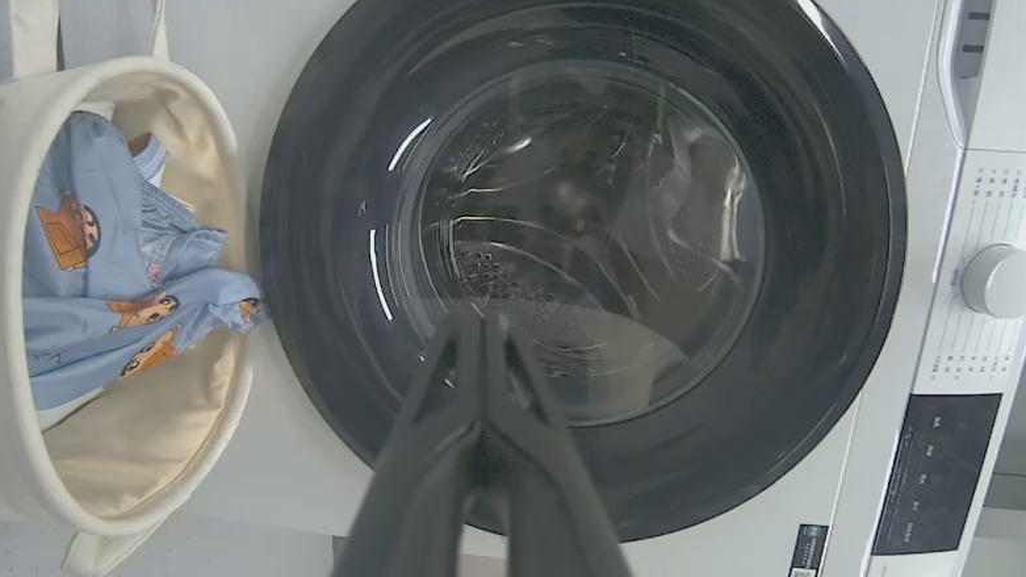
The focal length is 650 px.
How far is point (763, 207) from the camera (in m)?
0.50
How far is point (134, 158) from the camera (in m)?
0.46
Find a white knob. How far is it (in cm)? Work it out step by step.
Pixel: (999, 281)
Edge pixels: (988, 314), (1008, 245)
Size in pixels = √((1008 − 988)² + (314 − 245)²) = 72 px
Physical size ≈ 5.3 cm
Distance from the camera = focal length × physical size / size in pixels = 650 × 5.3 / 72 = 47.8 cm
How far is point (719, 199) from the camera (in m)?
0.51
